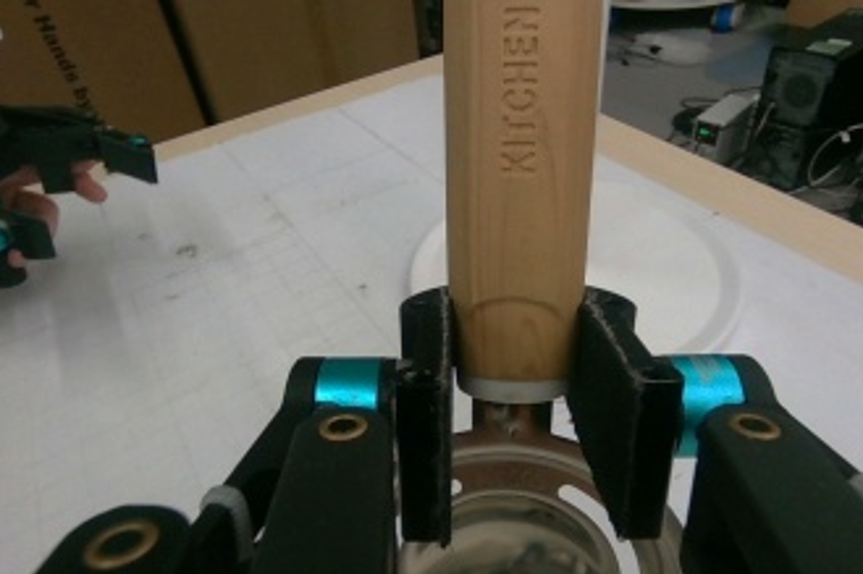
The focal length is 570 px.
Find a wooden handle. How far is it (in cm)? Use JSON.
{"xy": [525, 45], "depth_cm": 8.8}
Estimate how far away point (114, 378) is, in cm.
34.3
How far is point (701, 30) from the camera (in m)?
2.465
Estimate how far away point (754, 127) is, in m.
1.511
